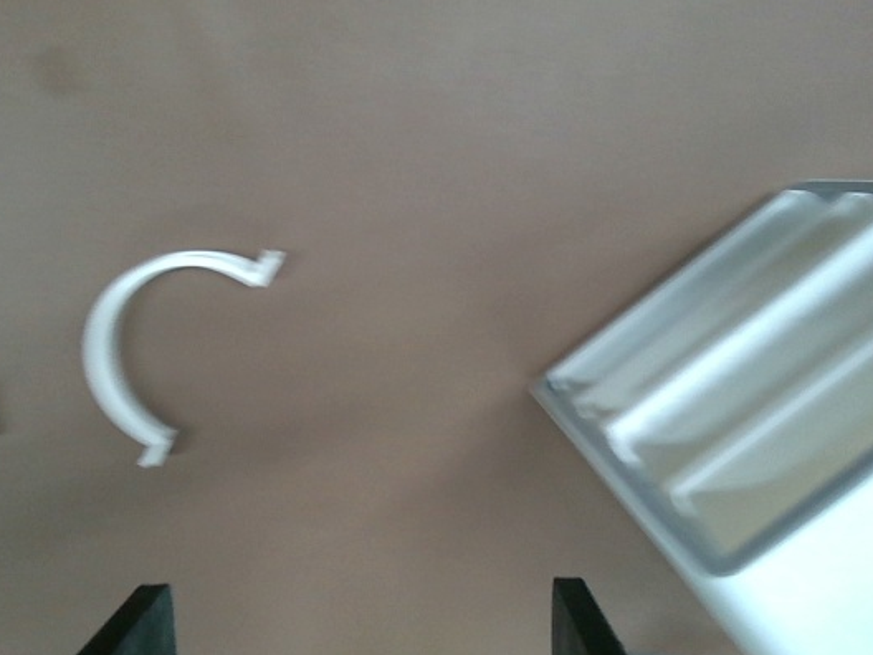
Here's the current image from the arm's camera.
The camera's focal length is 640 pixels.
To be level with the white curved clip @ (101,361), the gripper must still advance 33.2 centimetres.
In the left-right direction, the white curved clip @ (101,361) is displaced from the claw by 22.6 centimetres left.
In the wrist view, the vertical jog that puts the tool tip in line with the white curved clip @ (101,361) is 2.5 centimetres up.
